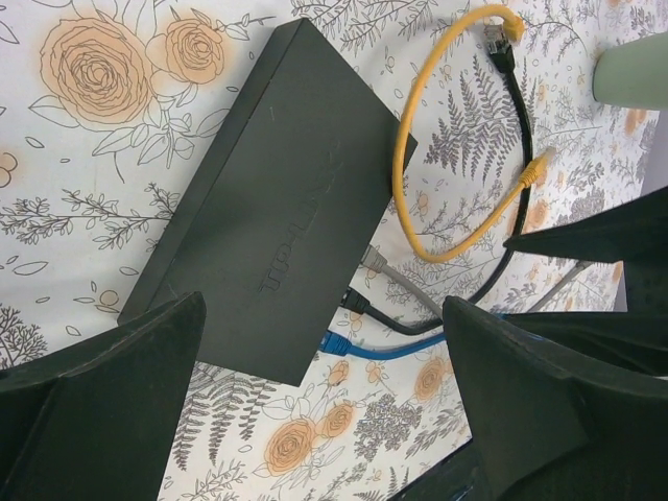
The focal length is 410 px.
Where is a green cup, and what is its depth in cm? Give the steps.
Position in the image: (631, 70)
Opposite edges: (630, 42), (630, 106)
Size in the image = 106 - 42 = 64 px
Real size ~ 6.1 cm
Distance = focal length * real size / size in the image = 410 * 6.1 / 64 = 39.1 cm
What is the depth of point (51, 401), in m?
0.068
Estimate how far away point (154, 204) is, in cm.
18.2
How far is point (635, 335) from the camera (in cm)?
19.8
